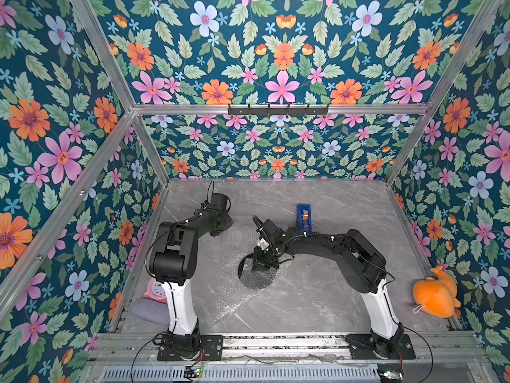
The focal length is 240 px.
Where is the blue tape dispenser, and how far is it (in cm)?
(304, 211), 101.6 cm
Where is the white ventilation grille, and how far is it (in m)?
(144, 372), 0.714 m
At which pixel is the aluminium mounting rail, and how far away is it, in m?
(272, 347), 0.762 m
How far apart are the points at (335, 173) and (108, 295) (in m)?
1.121
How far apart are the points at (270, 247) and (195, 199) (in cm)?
51.3
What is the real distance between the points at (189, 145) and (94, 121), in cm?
38.8
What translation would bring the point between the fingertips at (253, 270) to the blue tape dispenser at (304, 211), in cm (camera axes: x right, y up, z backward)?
21.3, 22.5, -9.8
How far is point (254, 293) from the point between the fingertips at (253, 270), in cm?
9.9
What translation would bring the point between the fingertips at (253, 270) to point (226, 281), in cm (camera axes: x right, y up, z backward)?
-10.0, -3.5, 3.1
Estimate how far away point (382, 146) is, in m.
1.109
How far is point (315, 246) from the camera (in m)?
0.619
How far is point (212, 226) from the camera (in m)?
0.730
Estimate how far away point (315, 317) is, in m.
0.815
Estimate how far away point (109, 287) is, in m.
0.850
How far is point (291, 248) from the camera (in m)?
0.696
